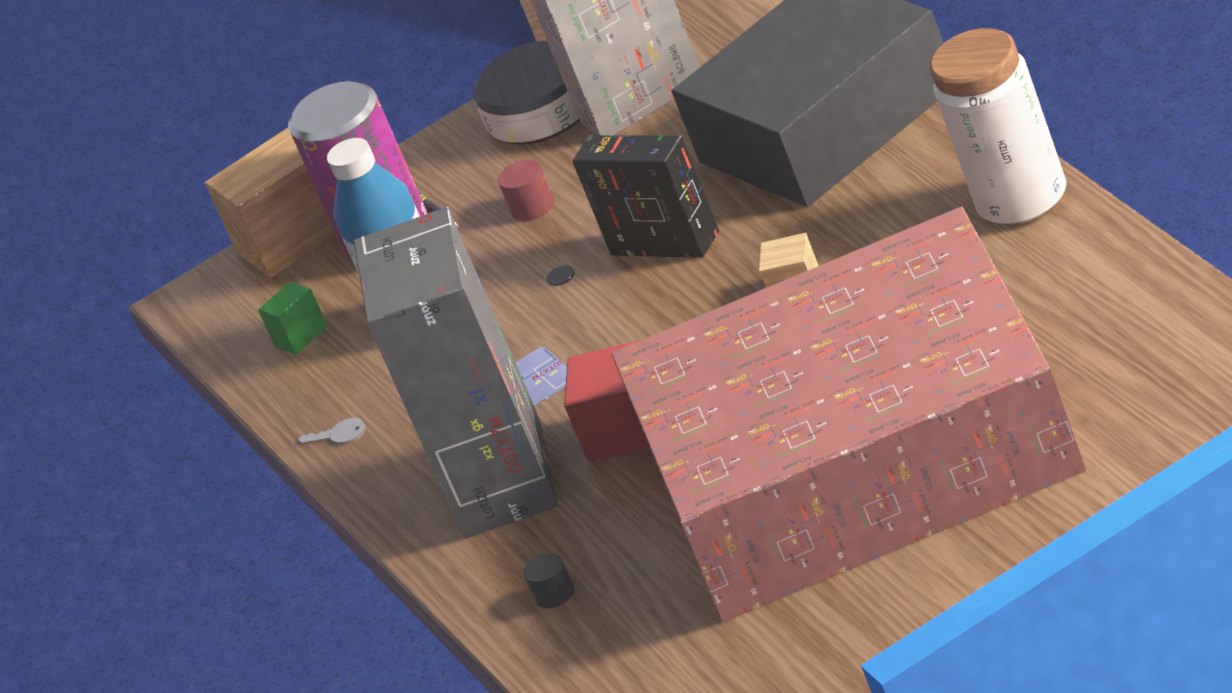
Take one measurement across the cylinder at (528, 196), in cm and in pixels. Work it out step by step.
True size ≈ 4.2 cm
Opposite edges: (514, 163), (537, 217)
Size in pixels = √((537 - 514)² + (217 - 163)²) = 59 px
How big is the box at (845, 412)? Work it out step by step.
True size ≈ 24.7 cm
Opposite edges: (667, 487), (1031, 335)
Size in pixels = √((1031 - 667)² + (487 - 335)²) = 394 px
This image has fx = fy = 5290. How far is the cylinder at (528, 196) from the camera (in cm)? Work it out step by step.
Depth = focal length · true size / size in pixels = 5290 · 4.2 / 59 = 376.6 cm
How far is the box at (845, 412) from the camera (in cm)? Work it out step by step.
Depth = focal length · true size / size in pixels = 5290 · 24.7 / 394 = 331.6 cm
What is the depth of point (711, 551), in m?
3.302
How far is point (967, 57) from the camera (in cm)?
350.7
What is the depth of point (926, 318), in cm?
336.5
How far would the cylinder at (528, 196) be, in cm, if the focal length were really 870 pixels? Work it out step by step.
Depth = focal length · true size / size in pixels = 870 · 4.2 / 59 = 61.9 cm
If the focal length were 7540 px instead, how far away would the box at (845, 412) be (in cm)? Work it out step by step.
Depth = focal length · true size / size in pixels = 7540 · 24.7 / 394 = 472.7 cm
